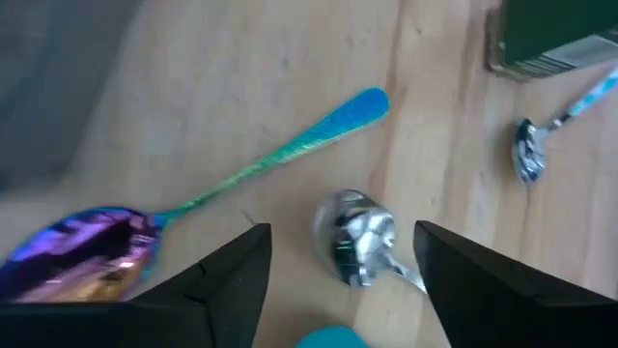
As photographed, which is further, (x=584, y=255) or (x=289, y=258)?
(x=584, y=255)

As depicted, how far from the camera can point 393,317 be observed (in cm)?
16.4

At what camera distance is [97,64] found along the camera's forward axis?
119mm

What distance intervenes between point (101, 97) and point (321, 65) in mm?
94

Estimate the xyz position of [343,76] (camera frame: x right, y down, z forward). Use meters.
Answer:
(0.016, -0.050, 0.155)

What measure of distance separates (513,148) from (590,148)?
8.7cm

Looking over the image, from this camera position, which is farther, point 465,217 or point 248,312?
point 465,217

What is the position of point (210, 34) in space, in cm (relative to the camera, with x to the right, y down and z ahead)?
(-4.3, -6.2, 13.4)

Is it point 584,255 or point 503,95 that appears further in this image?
point 584,255

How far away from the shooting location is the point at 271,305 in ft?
0.465

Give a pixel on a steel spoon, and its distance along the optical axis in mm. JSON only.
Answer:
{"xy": [359, 240], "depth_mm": 130}

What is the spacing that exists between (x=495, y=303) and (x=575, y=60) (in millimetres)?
164

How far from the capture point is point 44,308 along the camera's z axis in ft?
0.116

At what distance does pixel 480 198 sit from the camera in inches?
7.30

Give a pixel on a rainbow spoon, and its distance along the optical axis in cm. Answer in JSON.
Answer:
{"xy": [201, 199], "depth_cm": 13.2}

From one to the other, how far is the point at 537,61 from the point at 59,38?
0.223 m

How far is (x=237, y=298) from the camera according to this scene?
7.3 cm

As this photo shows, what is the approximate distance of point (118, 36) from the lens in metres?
0.122

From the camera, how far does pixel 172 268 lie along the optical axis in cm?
12.8
